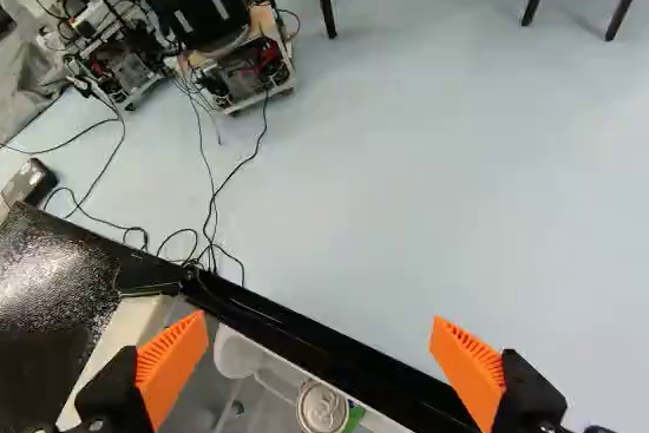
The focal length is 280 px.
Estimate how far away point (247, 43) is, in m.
1.300
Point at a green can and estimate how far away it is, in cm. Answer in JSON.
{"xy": [323, 409], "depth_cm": 27.0}
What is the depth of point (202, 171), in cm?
153.7
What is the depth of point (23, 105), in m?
2.296
